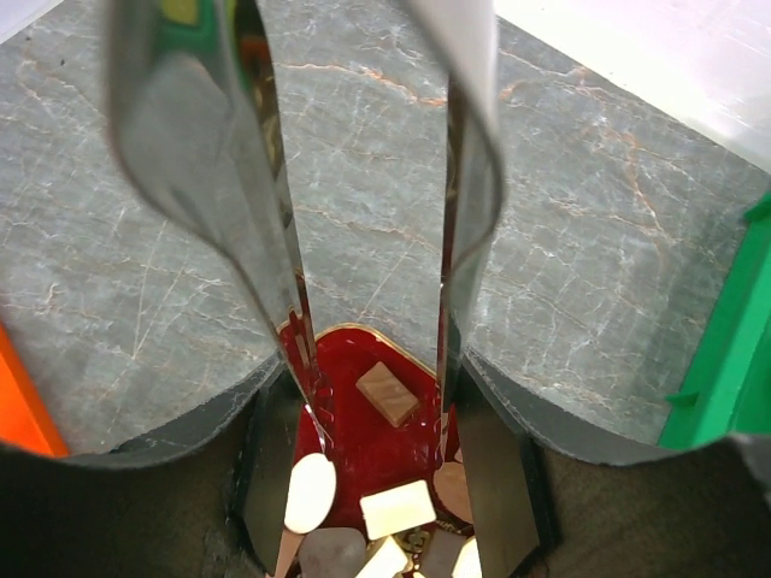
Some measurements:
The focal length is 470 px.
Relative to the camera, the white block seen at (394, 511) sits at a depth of 25 cm.
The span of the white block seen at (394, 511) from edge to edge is 2 cm.
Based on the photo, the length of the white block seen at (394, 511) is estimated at 4 cm.
